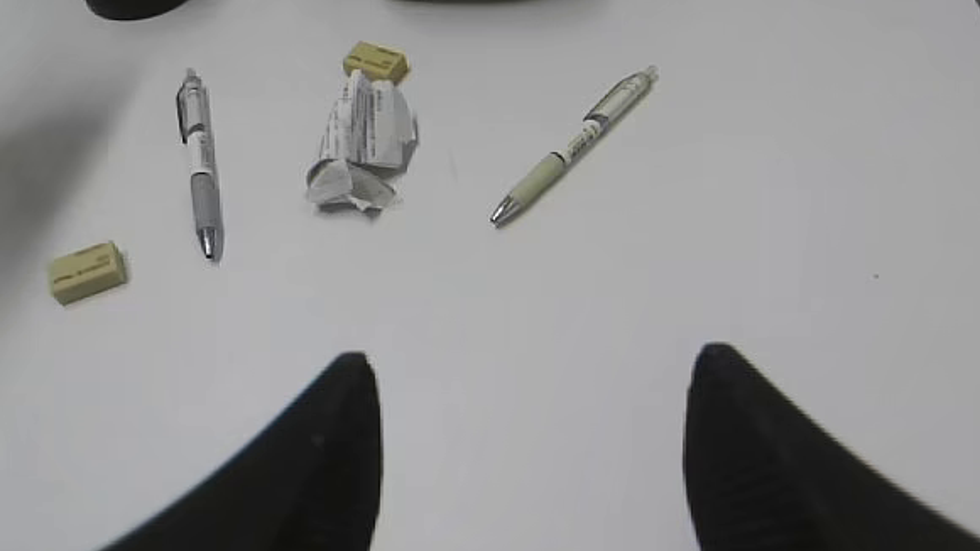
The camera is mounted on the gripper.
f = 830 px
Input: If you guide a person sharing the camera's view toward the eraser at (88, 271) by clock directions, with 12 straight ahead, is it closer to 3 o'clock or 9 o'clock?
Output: 9 o'clock
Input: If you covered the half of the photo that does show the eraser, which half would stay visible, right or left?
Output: right
